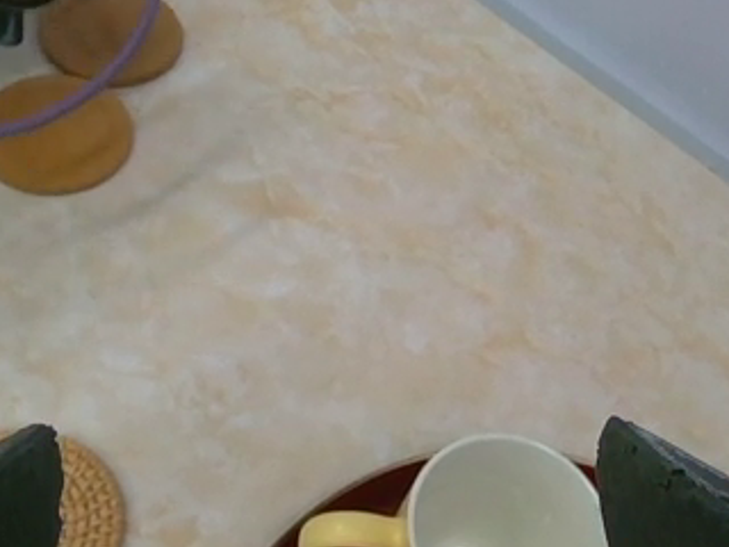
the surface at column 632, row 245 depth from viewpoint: 22 in
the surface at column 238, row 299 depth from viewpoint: 19 in
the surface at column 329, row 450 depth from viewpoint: 18 in
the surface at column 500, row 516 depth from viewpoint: 15 in
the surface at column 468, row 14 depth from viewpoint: 26 in
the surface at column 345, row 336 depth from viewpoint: 19 in
